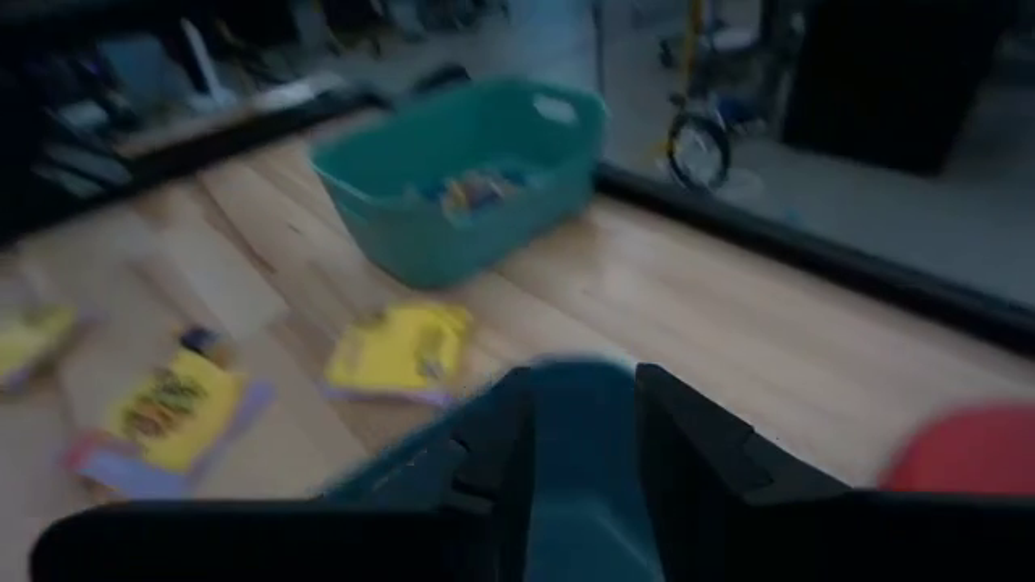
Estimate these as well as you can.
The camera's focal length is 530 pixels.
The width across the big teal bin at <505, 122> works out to 206 millimeters.
